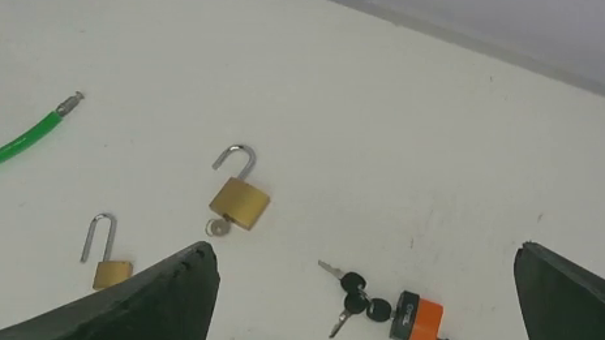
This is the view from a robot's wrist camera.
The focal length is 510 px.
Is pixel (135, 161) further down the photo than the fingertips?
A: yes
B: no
B
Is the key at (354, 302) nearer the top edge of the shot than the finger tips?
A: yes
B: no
B
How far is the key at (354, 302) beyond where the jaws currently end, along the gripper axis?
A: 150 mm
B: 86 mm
A
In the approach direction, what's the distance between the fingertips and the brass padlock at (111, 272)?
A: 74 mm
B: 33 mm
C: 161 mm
C
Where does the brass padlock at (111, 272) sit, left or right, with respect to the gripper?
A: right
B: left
B
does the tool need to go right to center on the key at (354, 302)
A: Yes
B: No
B
